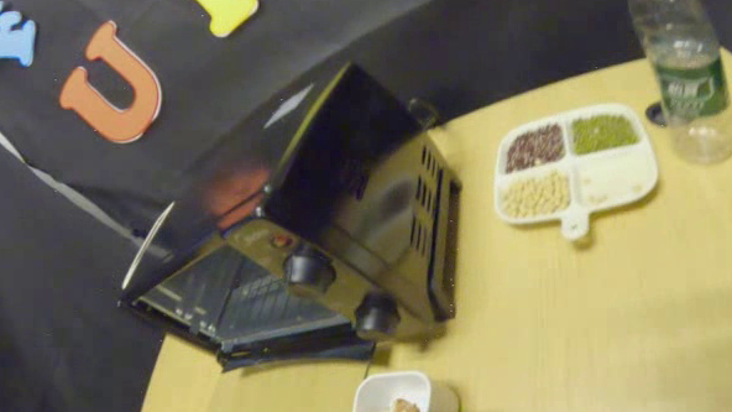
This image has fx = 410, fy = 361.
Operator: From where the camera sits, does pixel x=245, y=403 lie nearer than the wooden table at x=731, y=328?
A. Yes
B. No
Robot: B
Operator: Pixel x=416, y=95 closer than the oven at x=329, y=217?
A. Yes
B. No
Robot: B
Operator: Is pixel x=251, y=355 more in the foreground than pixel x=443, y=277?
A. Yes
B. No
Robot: B
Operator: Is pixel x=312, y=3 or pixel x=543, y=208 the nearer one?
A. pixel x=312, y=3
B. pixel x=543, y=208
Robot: B
